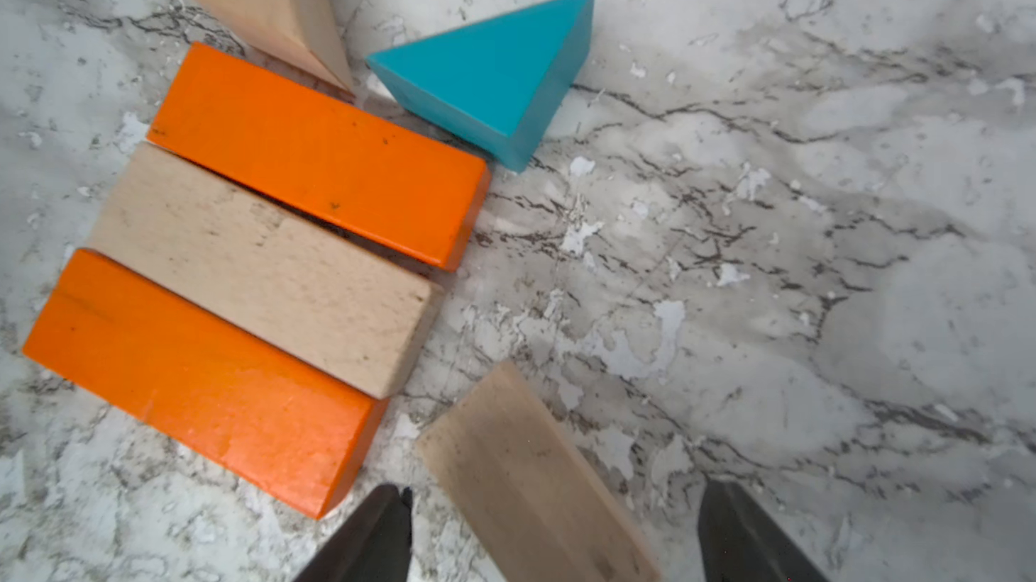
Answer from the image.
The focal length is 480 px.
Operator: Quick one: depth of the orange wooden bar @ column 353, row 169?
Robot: 121 mm
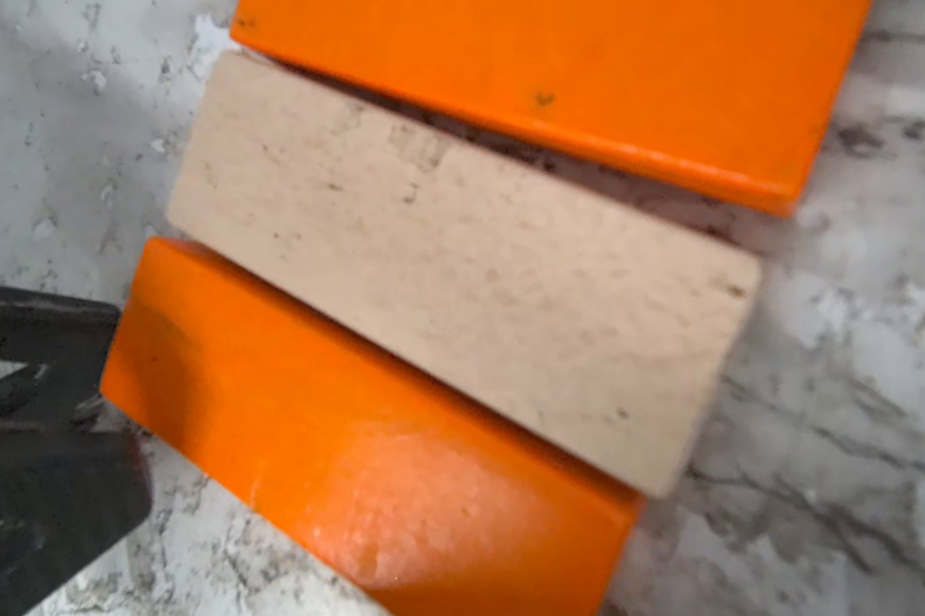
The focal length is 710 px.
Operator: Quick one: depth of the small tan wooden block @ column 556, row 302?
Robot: 86 mm
